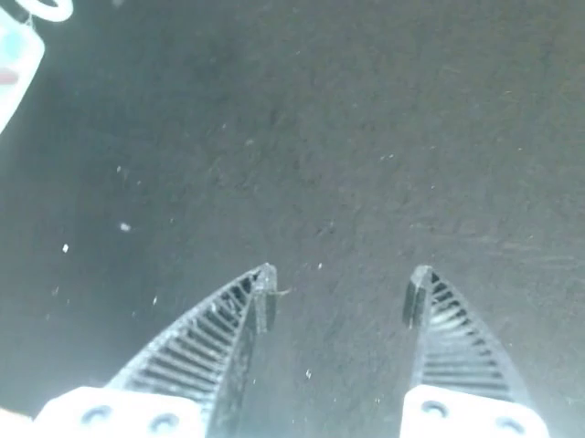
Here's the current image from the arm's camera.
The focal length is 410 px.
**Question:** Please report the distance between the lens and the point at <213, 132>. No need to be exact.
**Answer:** Approx. 298 mm.

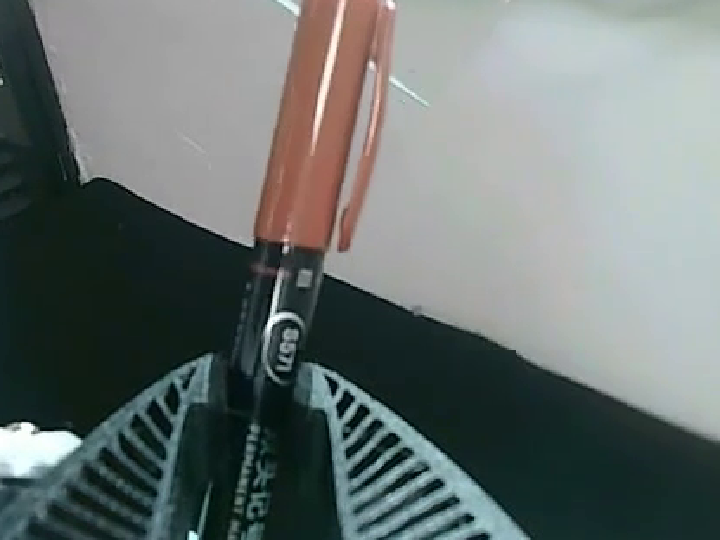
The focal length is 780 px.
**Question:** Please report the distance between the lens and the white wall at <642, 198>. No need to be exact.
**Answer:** Approx. 422 mm.

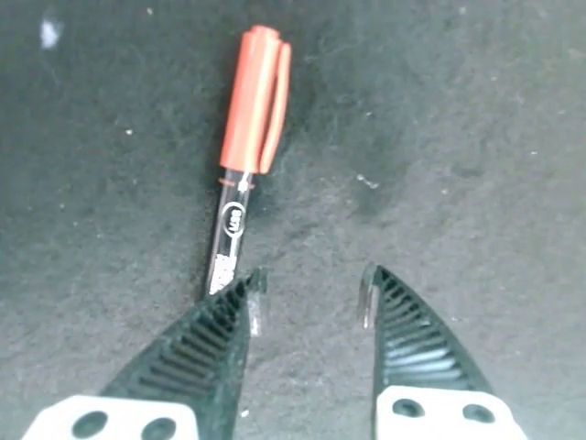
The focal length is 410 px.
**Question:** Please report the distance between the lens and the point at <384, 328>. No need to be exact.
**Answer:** Approx. 102 mm.

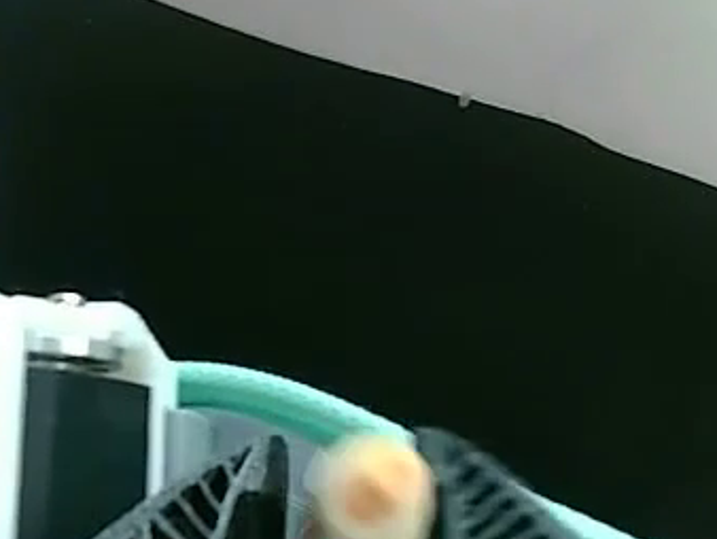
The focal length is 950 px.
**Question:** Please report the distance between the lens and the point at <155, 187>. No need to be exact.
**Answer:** Approx. 513 mm.

